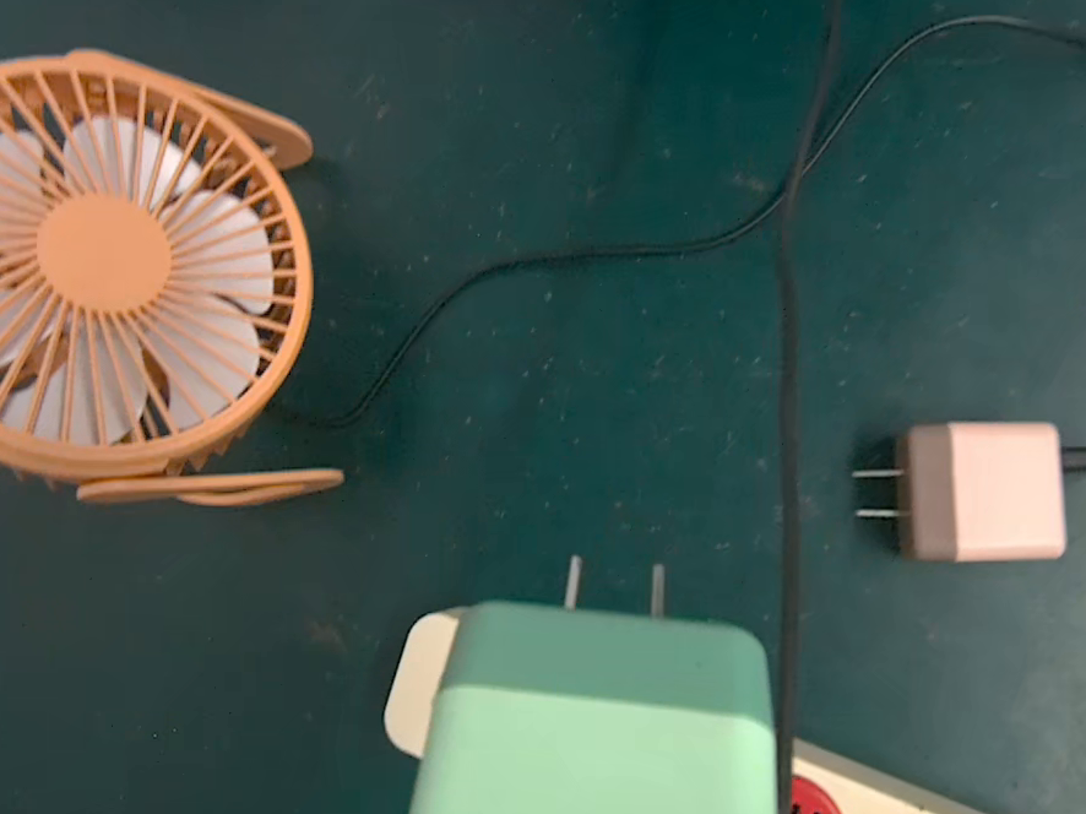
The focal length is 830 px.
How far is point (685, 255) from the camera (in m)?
0.309
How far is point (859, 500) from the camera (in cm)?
28.6
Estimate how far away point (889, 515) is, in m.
0.283
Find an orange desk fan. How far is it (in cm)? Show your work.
Location: (76, 248)
Edges: (63, 56), (102, 501)
Span in the image = √((102 - 63)² + (501 - 56)²) = 447 px
Physical span ≈ 13.3 cm
Depth = focal length · physical span / span in the image = 830 · 13.3 / 447 = 24.7 cm
